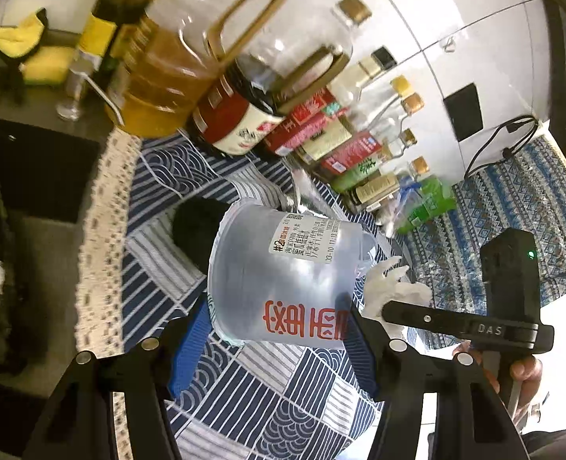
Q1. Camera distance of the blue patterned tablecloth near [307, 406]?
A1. About 235 mm

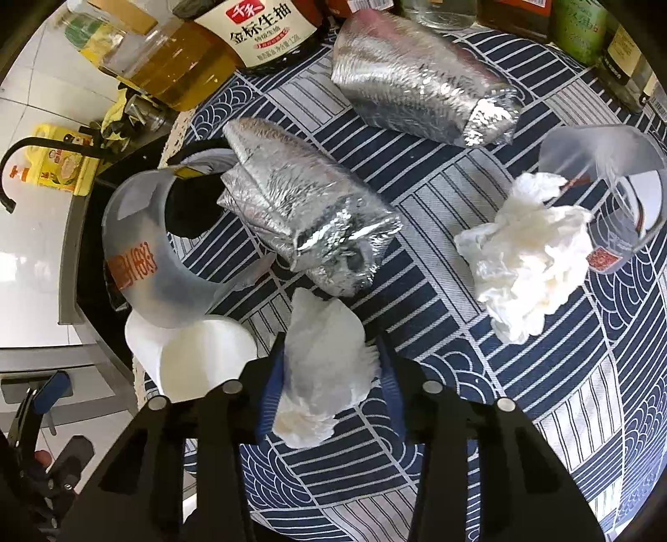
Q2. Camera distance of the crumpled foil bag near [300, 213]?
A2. About 99 mm

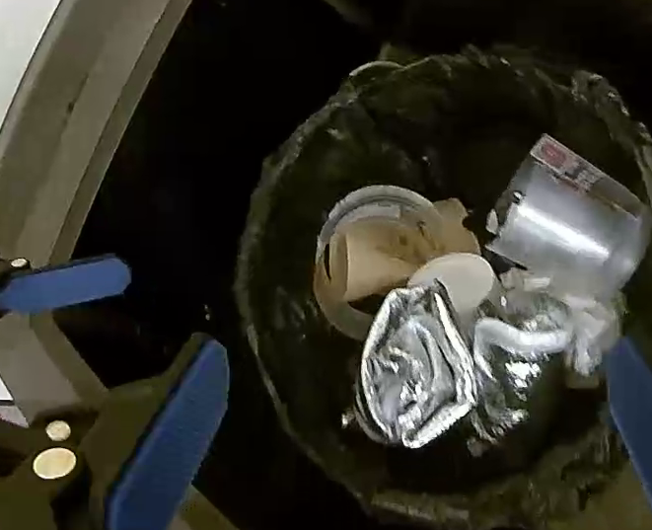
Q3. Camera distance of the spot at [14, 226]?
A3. About 411 mm

